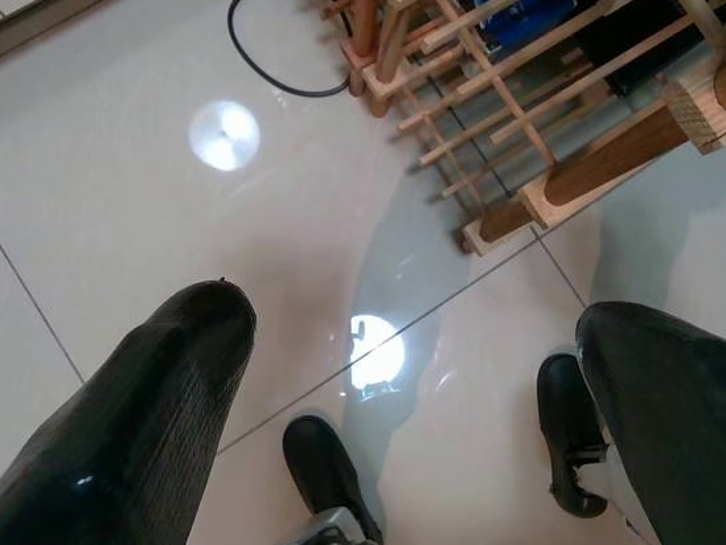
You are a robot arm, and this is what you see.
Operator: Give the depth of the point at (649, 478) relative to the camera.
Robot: 0.079 m.
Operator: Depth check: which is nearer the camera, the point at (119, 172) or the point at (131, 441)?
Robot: The point at (131, 441).
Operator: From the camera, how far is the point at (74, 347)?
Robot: 0.653 m.
